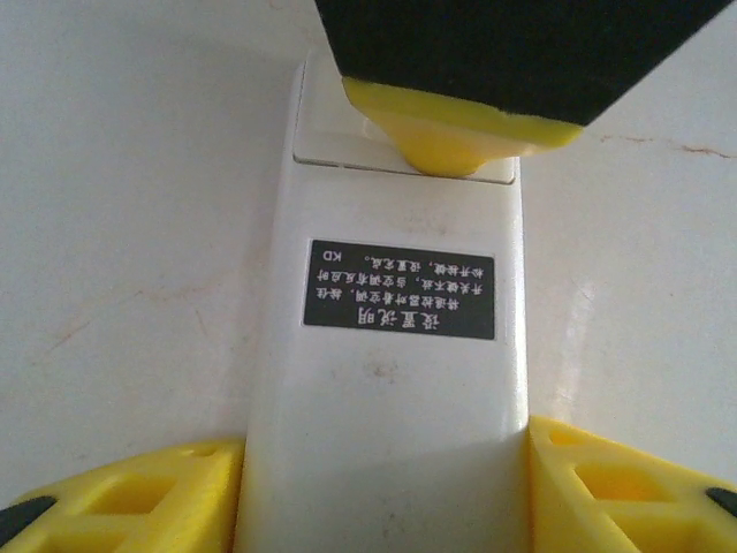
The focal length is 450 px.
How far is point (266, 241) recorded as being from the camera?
0.100 m

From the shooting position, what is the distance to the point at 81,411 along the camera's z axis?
8.8 cm

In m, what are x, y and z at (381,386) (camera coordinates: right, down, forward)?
(0.002, 0.019, 0.079)

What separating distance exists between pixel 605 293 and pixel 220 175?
0.306 feet

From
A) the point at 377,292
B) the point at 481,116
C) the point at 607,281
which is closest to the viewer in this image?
the point at 481,116

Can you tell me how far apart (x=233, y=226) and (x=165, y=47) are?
5.0 cm

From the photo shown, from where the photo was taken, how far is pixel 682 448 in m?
0.098

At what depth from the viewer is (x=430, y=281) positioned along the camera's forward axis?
0.084 m

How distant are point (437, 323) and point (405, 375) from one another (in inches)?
0.43

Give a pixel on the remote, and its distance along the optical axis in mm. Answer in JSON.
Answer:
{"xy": [390, 381], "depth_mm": 79}

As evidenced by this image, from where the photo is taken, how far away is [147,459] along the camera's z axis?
75 mm

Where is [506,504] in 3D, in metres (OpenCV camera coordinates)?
(0.023, 0.038, 0.076)

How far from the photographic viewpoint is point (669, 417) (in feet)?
0.327

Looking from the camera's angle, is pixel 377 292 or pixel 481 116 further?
pixel 377 292

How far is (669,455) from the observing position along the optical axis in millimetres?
98

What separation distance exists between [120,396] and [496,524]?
0.244 ft

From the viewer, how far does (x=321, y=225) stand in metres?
0.086

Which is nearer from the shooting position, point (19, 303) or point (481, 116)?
point (481, 116)
